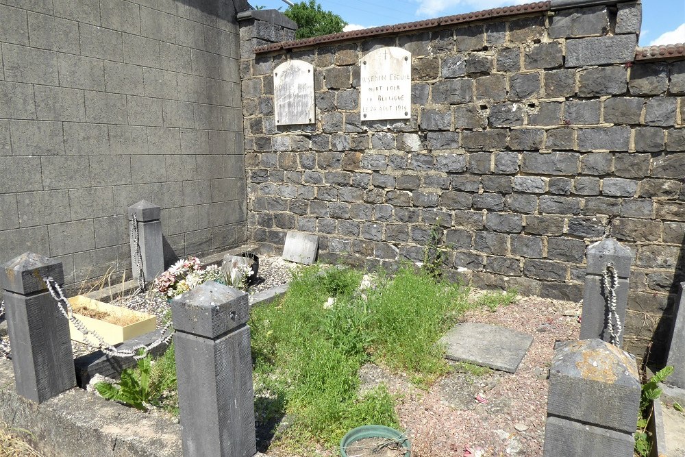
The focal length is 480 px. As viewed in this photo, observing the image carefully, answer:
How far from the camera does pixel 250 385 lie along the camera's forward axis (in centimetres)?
243

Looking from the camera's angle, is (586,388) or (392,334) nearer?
(586,388)

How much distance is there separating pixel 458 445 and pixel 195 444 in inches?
61.3

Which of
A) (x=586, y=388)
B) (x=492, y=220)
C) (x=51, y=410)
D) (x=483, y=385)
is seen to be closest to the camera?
(x=586, y=388)

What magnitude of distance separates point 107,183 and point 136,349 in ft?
9.78

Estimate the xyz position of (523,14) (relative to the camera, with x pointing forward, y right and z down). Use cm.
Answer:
(489, 186, -220)

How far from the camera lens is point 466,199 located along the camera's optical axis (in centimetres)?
556

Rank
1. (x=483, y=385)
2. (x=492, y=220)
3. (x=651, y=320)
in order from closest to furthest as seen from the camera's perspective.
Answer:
(x=483, y=385), (x=651, y=320), (x=492, y=220)

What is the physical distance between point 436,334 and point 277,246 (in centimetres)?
368

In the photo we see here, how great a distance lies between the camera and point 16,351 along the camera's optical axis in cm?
301

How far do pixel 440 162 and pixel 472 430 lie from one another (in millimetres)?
3366

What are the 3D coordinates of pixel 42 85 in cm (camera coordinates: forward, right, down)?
(491, -309, -146)

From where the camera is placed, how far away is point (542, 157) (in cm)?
504

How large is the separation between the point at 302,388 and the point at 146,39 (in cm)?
481

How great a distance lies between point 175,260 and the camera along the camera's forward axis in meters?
6.58

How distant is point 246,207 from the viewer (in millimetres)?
7637

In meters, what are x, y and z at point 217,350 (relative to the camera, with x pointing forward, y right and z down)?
(2.20, -0.58, 0.56)

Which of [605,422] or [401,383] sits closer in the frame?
[605,422]

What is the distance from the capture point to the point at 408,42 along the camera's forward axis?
5.73m

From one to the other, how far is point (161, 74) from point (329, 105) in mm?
2191

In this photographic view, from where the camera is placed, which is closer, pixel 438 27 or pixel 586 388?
pixel 586 388

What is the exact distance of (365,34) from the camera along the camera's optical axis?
5922mm

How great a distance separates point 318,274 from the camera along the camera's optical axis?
578cm
